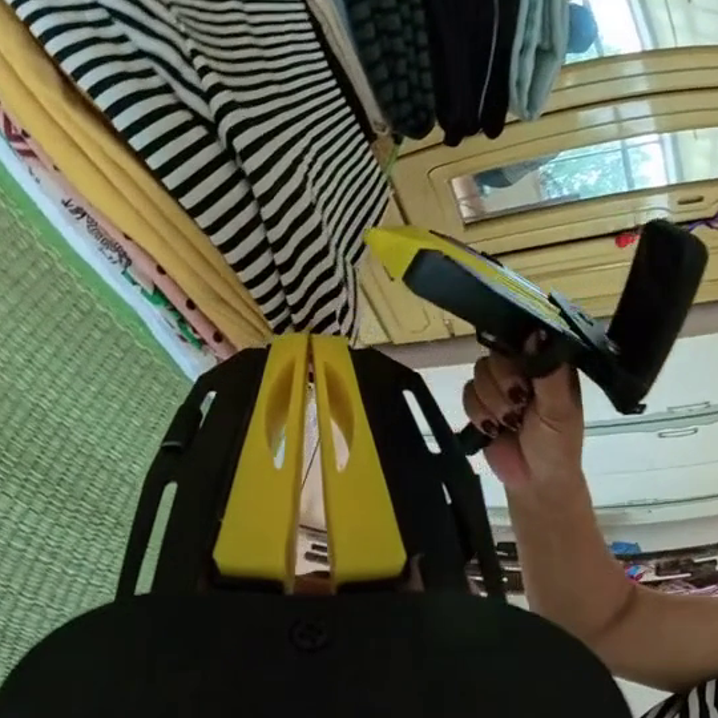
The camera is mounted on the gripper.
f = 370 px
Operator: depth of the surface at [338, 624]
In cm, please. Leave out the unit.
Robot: 4.9
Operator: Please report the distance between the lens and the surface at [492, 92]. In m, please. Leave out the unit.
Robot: 0.290
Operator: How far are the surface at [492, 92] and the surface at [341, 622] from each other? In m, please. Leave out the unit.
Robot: 0.397
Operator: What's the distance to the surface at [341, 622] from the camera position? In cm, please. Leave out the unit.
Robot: 4.9
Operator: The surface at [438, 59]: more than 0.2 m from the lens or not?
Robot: Yes
